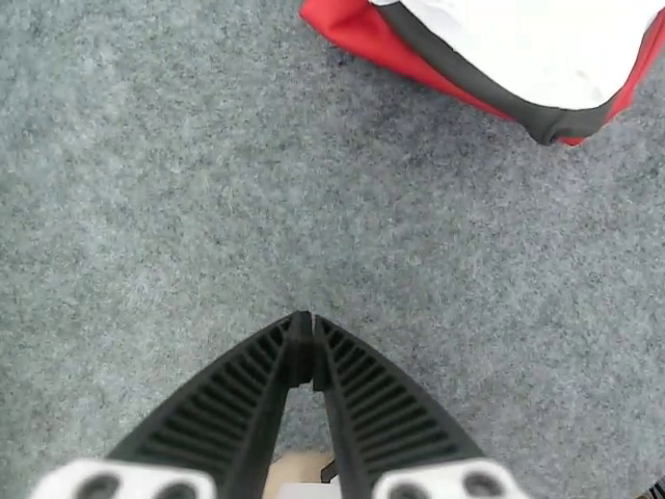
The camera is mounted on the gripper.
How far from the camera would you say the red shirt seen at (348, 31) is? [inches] I'd estimate 8.2 inches.
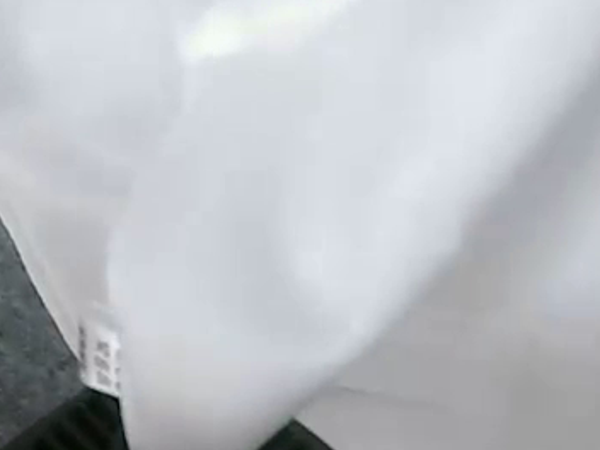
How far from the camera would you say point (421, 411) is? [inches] I'd estimate 5.5 inches.
